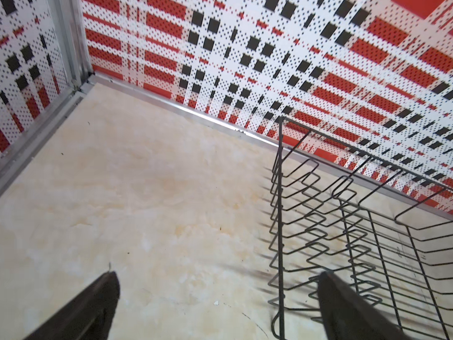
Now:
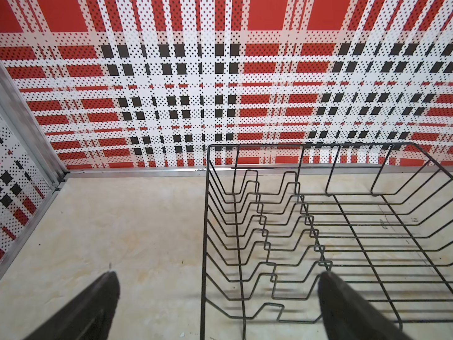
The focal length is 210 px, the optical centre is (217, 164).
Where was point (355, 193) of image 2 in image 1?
[381, 214]
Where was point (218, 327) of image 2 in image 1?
[250, 305]
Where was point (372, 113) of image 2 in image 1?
[430, 145]
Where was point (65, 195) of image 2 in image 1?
[93, 102]
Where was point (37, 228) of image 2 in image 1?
[58, 131]
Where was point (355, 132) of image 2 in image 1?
[402, 156]
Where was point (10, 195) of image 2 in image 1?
[27, 77]
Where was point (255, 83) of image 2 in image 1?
[352, 67]
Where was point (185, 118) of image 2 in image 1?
[254, 70]
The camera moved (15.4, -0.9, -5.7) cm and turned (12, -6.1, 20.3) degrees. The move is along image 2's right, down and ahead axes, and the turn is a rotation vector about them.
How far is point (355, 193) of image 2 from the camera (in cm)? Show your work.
In image 1: (381, 214)
Lens distortion: small
With the camera's turn undone = (381, 214) rotated by (-12, 6.1, -20.3) degrees = (446, 194)
Parallax in x = 446 - 355 = 91 px
Pixels from centre = 446 - 217 = 229 px
Depth = (focal length * move right - pixels from centre * move ahead) / parallax = (210 * 15.4 - 229 * (-5.7)) / 91 = (3234 - (-1305.3)) / 91 = 4539.3 / 91 = 49.9 cm
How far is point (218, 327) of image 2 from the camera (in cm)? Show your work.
In image 1: (250, 305)
Lens distortion: small, but non-square pixels can throw off triangulation
Estimated depth ≈ 31.5 cm
